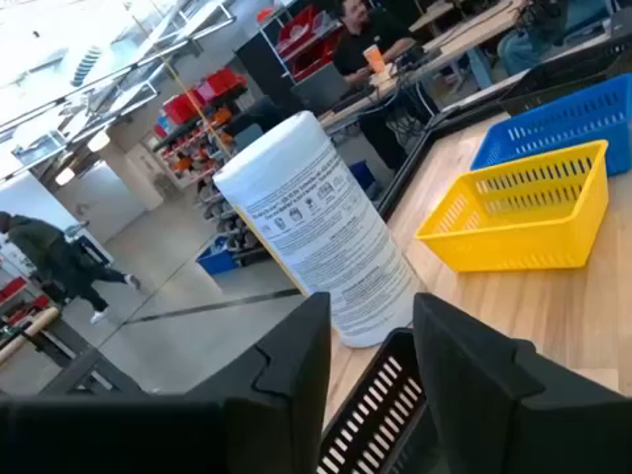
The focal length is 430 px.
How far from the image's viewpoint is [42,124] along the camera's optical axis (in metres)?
4.359

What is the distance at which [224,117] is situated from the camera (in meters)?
2.624

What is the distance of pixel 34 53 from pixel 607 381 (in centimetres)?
494.3

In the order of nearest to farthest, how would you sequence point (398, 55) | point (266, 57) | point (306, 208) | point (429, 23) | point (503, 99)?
point (306, 208)
point (503, 99)
point (398, 55)
point (429, 23)
point (266, 57)

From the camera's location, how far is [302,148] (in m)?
0.344

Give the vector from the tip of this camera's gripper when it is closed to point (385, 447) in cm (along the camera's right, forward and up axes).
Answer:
(3.3, 18.5, -12.7)

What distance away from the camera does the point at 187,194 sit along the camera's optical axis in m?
4.864

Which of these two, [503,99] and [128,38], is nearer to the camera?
[503,99]

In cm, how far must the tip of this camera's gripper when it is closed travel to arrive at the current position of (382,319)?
29.5

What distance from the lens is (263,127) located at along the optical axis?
2629 mm

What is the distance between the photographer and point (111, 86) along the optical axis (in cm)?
454.4

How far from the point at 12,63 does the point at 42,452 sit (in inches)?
195.34

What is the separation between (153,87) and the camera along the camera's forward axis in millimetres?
4701

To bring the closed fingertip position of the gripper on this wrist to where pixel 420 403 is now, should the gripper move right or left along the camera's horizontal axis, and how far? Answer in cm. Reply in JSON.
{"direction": "right", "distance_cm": 6.2}

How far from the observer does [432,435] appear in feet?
0.897

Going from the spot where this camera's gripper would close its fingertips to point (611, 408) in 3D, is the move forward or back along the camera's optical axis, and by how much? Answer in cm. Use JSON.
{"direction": "back", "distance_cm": 7.0}

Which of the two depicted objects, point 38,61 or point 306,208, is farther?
point 38,61

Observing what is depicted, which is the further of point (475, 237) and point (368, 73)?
point (368, 73)

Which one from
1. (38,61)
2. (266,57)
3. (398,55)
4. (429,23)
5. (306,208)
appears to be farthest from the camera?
(38,61)

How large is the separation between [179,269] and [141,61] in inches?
85.55

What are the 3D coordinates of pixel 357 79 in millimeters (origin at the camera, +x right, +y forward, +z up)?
(243, 2471, 914)

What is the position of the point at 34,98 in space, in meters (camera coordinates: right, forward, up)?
(-2.724, 4.239, 1.349)

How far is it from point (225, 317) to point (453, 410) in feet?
10.284

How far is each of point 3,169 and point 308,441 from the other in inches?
205.12

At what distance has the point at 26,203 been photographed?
4.322 m

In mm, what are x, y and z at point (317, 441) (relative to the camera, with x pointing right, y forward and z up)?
(0, 88, -42)

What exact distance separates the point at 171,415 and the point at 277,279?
3.122m
